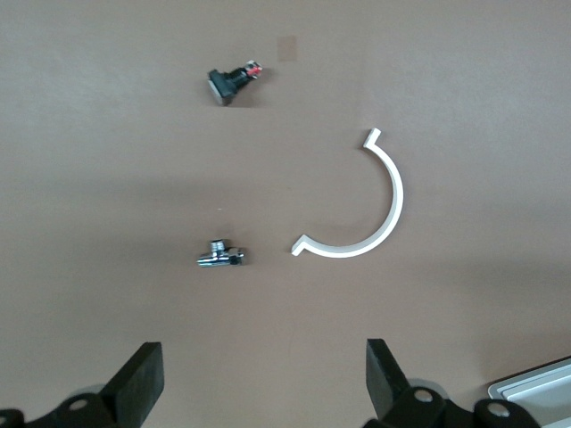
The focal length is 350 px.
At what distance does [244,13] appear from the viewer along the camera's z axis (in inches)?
16.56

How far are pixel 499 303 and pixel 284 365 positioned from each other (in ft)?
1.07

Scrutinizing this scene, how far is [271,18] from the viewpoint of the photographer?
1.379ft

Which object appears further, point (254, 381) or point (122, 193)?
point (254, 381)

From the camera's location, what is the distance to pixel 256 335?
518 millimetres

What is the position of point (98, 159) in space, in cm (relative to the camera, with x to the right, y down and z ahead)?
(-25.9, -8.0, 46.9)

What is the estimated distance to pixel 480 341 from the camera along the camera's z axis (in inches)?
19.76

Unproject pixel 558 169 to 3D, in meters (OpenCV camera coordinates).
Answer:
(0.349, -0.062, 0.443)

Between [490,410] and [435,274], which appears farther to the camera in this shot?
[435,274]

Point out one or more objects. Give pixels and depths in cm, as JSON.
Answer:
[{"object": "clip", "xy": [397, 198], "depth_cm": 44.5}, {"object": "plug", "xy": [230, 82], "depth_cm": 40.6}, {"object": "brown table", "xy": [107, 178], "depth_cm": 47.5}]

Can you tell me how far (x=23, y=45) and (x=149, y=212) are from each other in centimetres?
26.2

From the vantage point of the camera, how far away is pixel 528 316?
19.26 inches

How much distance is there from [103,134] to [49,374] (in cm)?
39.9

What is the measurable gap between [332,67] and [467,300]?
1.213 feet

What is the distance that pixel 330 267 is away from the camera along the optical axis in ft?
1.60

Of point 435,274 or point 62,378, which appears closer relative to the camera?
point 435,274

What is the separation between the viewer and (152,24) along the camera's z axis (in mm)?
428

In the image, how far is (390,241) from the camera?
1.558 feet
